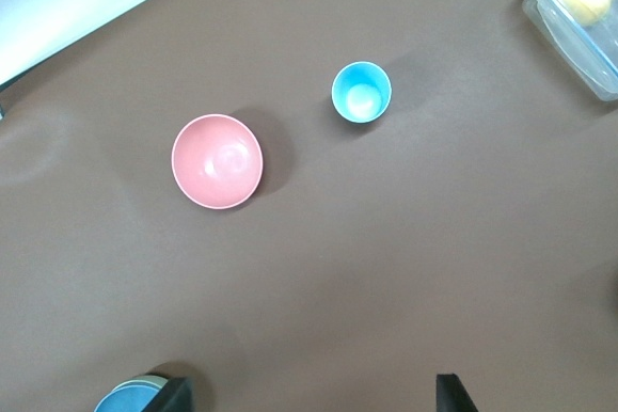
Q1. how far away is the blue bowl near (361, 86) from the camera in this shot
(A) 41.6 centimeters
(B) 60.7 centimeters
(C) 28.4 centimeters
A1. B

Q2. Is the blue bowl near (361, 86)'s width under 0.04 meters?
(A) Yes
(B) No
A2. B

